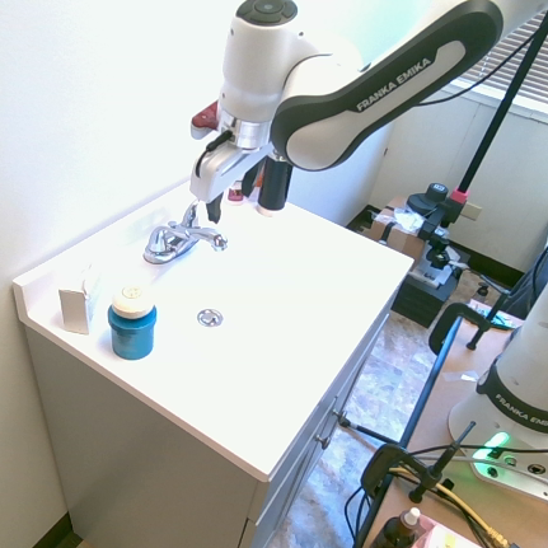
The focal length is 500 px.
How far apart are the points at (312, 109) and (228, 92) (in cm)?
15.0
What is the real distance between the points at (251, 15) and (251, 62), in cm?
4.8
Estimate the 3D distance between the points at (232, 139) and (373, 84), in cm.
23.1
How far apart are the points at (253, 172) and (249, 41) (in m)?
0.28
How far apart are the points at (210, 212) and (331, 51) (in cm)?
32.1
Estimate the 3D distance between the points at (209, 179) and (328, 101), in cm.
21.4
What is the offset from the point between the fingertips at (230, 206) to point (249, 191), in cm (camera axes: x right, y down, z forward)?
3.3, -2.7, 0.4
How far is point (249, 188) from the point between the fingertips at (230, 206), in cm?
4.5
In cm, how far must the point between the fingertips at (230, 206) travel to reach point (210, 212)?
5.6
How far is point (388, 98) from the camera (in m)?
0.53
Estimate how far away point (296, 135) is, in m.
0.57
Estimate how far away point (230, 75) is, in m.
0.62
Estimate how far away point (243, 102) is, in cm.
64.4
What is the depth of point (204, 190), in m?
0.72
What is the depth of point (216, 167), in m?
0.69
